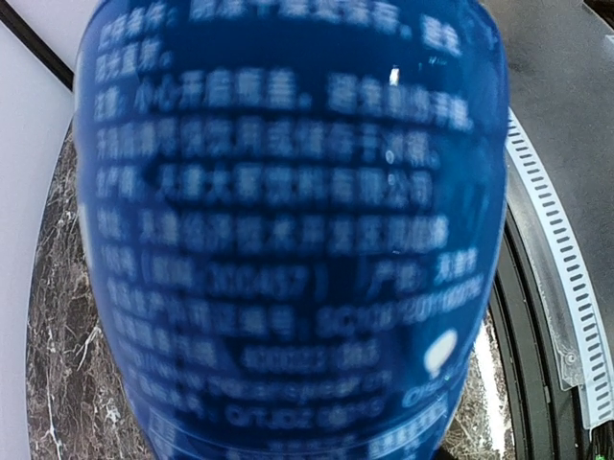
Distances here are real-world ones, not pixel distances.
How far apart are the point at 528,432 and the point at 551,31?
606 mm

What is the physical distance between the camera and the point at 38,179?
1.847 ft

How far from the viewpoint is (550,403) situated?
0.730 feet

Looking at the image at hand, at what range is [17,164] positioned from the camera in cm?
50.8

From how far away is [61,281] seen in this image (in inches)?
17.62

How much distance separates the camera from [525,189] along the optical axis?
12.12 inches

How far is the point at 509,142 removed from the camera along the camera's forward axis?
0.33 m

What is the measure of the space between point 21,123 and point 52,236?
0.957 feet

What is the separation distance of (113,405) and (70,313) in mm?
169

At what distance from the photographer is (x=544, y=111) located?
334 millimetres

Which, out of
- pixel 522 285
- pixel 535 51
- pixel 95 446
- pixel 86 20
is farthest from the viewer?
pixel 86 20

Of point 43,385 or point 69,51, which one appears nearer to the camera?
point 43,385

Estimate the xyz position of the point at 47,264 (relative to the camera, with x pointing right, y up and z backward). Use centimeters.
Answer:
(-45.6, -6.2, -47.5)

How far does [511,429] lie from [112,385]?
1.523ft

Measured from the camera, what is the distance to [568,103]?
0.33 meters

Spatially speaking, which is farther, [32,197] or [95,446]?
[32,197]

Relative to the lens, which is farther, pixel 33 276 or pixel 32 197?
pixel 32 197

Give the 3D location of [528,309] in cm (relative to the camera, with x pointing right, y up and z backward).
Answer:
(22.6, -7.7, -26.5)

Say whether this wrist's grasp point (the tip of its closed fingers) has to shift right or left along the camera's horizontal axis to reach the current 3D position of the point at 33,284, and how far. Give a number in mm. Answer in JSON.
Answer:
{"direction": "left", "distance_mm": 501}

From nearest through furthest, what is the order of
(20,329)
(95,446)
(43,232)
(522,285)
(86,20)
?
(522,285) → (95,446) → (20,329) → (43,232) → (86,20)

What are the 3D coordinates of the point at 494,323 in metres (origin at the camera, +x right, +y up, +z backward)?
(0.188, -0.089, -0.271)

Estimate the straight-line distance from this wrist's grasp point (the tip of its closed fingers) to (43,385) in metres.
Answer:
0.55

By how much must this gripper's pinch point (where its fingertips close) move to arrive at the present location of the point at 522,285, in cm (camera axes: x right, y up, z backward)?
(22.1, 0.0, -18.3)

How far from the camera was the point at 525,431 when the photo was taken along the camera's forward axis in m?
0.22

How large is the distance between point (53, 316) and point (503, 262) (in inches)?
25.08

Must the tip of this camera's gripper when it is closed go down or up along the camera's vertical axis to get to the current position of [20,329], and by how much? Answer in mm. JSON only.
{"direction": "down", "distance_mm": 132}
